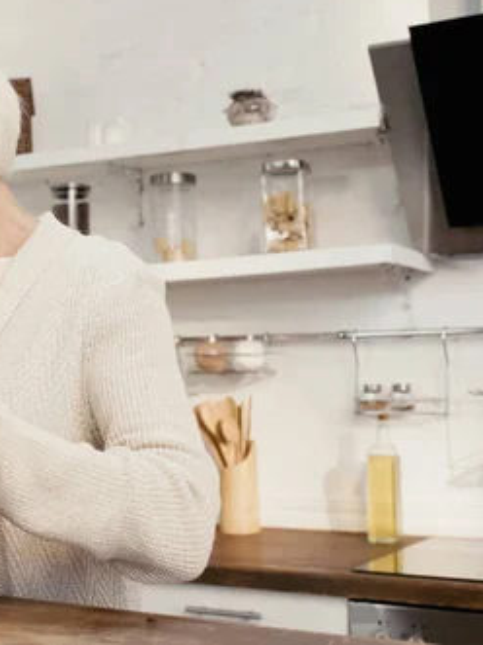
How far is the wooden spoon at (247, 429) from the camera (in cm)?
269.7
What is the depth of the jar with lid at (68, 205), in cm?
283.2
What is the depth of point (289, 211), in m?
2.664
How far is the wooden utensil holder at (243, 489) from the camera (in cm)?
266.4
